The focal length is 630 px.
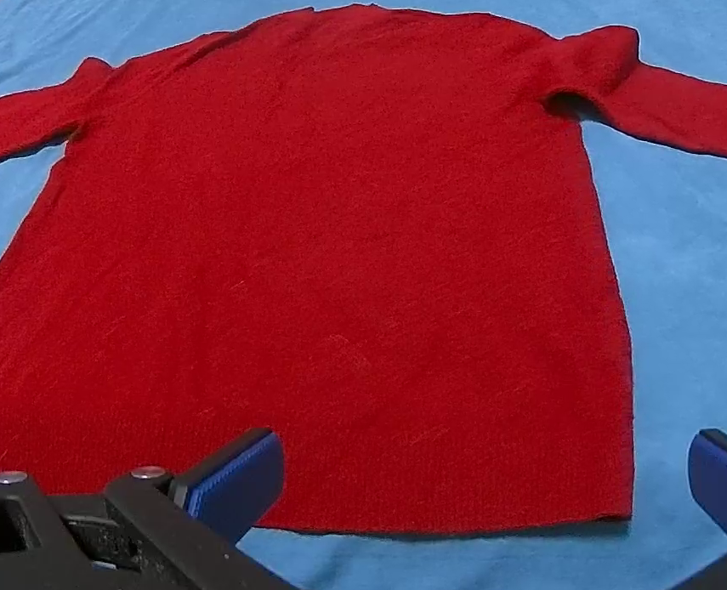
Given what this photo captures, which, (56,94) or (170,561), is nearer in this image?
(170,561)

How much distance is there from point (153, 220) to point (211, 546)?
440 mm

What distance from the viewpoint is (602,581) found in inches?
10.98

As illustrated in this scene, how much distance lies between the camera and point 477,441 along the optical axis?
327 millimetres

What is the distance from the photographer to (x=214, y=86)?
2.015 feet

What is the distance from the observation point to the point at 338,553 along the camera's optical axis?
30.5 cm

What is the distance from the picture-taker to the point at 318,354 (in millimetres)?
381

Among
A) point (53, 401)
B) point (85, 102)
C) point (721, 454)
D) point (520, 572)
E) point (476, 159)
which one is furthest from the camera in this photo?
point (85, 102)

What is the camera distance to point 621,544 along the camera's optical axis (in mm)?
290

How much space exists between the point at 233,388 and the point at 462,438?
0.457ft

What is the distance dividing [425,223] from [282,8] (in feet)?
1.54

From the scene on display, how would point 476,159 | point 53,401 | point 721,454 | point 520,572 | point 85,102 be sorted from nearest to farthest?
point 721,454 → point 520,572 → point 53,401 → point 476,159 → point 85,102

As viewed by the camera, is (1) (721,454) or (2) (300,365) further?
(2) (300,365)

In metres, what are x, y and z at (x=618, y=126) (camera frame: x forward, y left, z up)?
(0.516, -0.223, 0.153)

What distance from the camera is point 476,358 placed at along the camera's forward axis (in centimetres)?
36.5

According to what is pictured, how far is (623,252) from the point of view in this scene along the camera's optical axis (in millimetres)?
429

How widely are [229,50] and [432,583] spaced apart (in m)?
0.58

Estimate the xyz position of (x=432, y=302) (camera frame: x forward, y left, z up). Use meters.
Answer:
(0.398, -0.043, -0.004)

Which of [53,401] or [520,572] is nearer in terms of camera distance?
[520,572]

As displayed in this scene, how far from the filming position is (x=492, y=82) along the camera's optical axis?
0.57m

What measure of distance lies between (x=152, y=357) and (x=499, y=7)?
23.71 inches

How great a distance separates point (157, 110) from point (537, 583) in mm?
536

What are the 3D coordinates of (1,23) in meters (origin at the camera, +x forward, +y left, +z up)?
(0.824, 0.602, 0.424)
